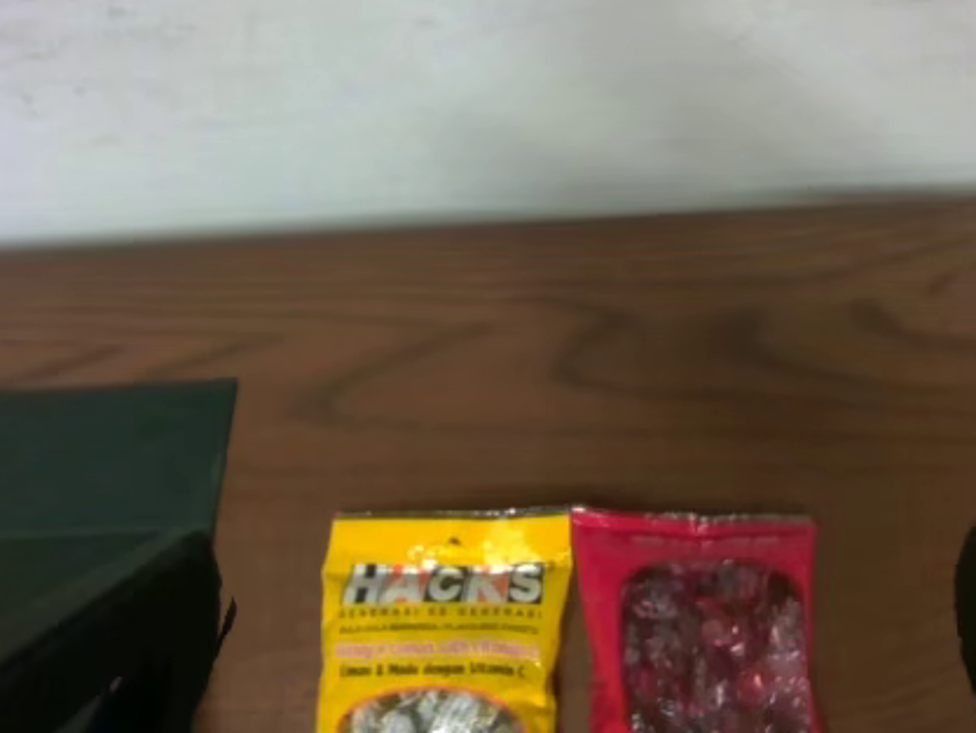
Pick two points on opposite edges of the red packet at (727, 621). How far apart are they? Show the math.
True span ≈ 9.4 cm
Edge pixels: (588, 621), (810, 621)
Apparent span = 810 − 588 = 222 px
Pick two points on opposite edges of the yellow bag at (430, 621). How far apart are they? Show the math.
True span ≈ 10.3 cm
Edge pixels: (324, 621), (560, 621)
Apparent span = 560 − 324 = 236 px
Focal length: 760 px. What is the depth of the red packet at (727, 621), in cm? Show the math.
Distance = focal length × true span / apparent span = 760 × 9.4 / 222 = 32.2 cm
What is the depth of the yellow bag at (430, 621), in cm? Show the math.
Distance = focal length × true span / apparent span = 760 × 10.3 / 236 = 33.2 cm
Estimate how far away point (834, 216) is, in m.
0.447
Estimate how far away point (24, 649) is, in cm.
6.6
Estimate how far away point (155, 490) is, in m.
0.373
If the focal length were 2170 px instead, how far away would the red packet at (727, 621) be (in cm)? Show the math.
Distance = focal length × true span / apparent span = 2170 × 9.4 / 222 = 91.9 cm
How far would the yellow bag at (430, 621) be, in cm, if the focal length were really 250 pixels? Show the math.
Distance = focal length × true span / apparent span = 250 × 10.3 / 236 = 10.9 cm
